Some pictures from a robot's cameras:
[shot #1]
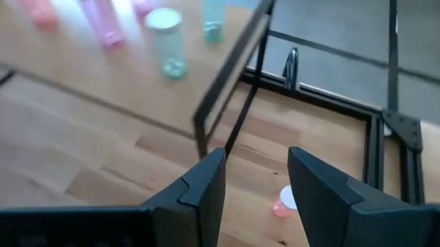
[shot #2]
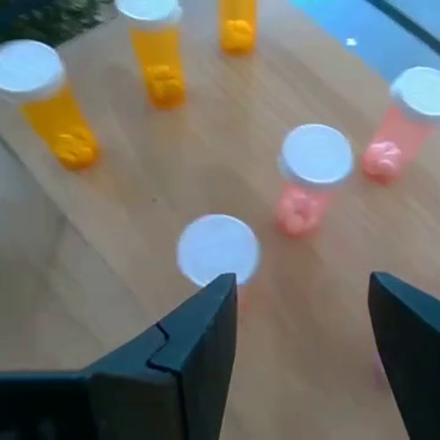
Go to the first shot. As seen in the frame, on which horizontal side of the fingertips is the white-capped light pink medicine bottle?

Left

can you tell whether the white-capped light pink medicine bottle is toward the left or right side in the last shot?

Right

